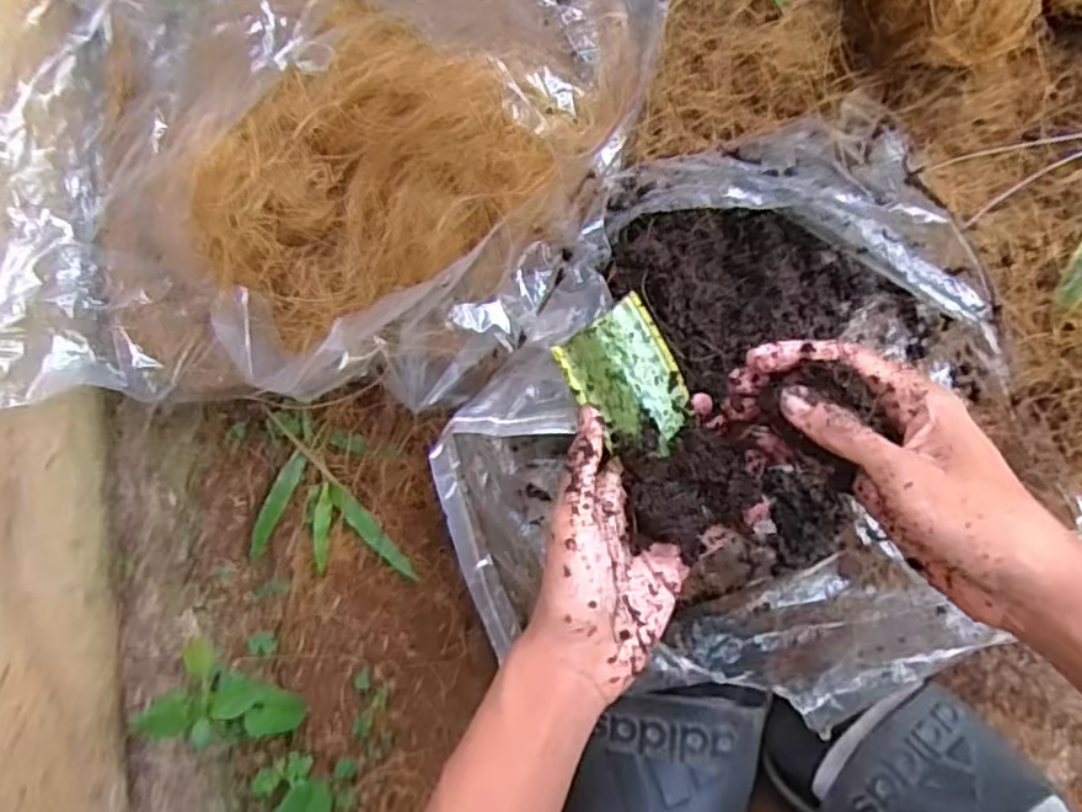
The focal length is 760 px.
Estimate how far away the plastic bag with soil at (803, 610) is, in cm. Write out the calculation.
Opposite edges: (807, 121), (811, 728)
Physical size ≈ 36.9 cm
Apparent size = √((811 − 807)² + (728 − 121)²) = 607 px
Distance from the camera = focal length × physical size ÷ apparent size = 760 × 36.9 ÷ 607 = 46.2 cm
